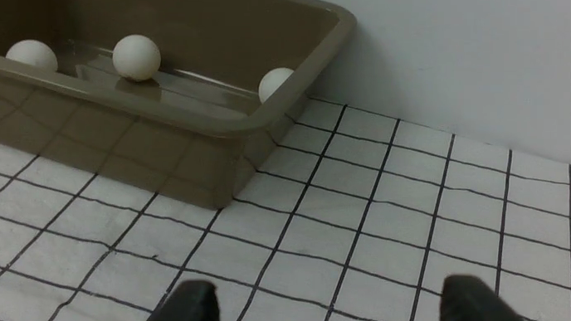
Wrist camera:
<question>Could you tell me whether the table tennis ball located at (134, 55) would fit into a gap 7.6 centimetres wide? (Y/N)</question>
<answer>Y.</answer>
<question>How far does the camera sit from the table tennis ball located at (134, 55)? Roughly is fine.</question>
<answer>Close to 64 centimetres.</answer>
